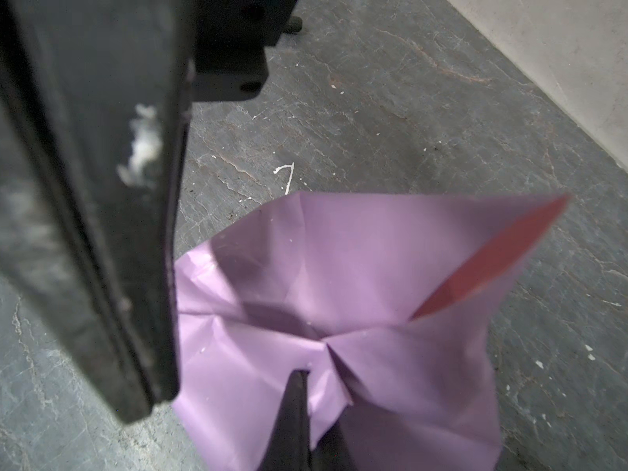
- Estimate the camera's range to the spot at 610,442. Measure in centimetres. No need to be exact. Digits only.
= 22
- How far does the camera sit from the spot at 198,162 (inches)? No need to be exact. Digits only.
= 11
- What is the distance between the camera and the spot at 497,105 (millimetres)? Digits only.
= 358
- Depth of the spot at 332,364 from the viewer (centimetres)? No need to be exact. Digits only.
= 8
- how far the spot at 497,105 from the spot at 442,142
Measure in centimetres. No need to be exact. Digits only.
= 11
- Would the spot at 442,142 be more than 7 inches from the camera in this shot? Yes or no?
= yes
